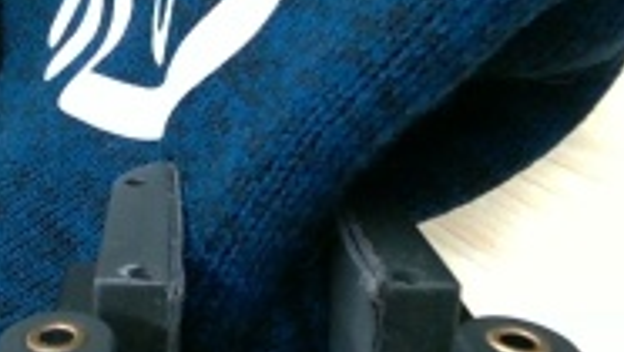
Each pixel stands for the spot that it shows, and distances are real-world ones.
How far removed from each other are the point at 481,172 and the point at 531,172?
0.263m

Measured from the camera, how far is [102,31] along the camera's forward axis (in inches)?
5.87

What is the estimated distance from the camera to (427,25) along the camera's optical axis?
78 mm

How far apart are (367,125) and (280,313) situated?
0.024m

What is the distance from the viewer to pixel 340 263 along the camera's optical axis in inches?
3.25

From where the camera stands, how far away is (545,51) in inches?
3.51

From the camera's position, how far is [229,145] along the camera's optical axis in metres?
0.087

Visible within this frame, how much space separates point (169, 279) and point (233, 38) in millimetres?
41

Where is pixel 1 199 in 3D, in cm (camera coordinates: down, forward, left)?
(0.4, 12.7, 5.7)

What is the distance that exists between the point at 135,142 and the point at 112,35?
3.9 cm

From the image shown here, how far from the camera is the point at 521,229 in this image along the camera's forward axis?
33.7 centimetres

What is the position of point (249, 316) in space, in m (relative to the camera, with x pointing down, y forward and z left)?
(0.016, 0.083, 0.007)

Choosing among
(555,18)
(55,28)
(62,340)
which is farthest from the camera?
(55,28)

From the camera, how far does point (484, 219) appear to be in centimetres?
34.7

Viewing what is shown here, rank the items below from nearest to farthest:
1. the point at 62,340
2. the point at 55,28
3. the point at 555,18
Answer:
the point at 62,340 → the point at 555,18 → the point at 55,28

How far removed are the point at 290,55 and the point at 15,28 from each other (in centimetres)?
12.2

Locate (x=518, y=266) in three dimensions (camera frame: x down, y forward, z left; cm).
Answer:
(3.8, 32.6, -8.4)

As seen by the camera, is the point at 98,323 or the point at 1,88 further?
the point at 1,88

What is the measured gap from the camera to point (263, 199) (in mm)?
81

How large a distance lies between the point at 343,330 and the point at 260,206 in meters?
0.016

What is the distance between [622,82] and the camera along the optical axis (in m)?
0.367

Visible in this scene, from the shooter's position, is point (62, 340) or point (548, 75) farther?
point (548, 75)

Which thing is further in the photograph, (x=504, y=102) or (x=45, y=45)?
(x=45, y=45)
